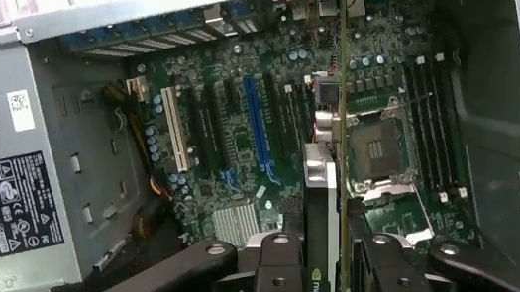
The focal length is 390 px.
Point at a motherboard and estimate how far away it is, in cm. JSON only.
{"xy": [233, 106], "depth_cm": 40.0}
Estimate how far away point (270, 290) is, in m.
0.080
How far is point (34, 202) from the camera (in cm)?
25.6
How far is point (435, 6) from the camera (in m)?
0.406
